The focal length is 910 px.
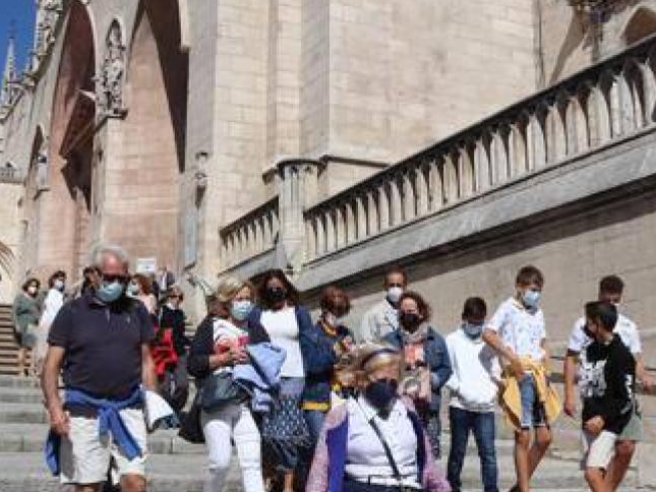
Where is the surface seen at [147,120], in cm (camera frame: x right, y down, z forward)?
(-481, -335, 2454)

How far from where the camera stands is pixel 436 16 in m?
17.2

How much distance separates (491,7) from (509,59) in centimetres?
108

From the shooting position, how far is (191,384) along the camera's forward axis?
1148 centimetres

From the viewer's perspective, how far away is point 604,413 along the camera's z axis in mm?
5540

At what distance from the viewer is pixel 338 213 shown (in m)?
13.9

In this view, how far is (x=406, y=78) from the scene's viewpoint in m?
16.5

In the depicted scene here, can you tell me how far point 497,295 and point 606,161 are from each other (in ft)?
6.70

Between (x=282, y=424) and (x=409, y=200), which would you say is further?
(x=409, y=200)

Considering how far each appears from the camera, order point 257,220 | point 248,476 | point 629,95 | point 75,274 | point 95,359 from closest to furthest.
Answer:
1. point 95,359
2. point 248,476
3. point 629,95
4. point 257,220
5. point 75,274

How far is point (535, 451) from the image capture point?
21.0 feet

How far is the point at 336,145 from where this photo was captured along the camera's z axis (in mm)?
15474

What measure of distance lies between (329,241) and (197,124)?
521 centimetres

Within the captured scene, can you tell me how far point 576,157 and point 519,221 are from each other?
2.90ft

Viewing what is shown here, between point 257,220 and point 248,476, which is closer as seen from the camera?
point 248,476

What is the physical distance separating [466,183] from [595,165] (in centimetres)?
244

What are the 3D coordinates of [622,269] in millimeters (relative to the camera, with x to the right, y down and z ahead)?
(2684, 219, 8274)

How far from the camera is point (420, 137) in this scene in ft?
53.7

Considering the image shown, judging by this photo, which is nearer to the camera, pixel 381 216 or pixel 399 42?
pixel 381 216

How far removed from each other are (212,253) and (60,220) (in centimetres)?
1967

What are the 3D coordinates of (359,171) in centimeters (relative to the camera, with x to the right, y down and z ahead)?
(53, -126, 1549)

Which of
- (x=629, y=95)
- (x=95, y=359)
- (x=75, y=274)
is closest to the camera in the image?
(x=95, y=359)

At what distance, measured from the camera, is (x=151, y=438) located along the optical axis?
8790mm
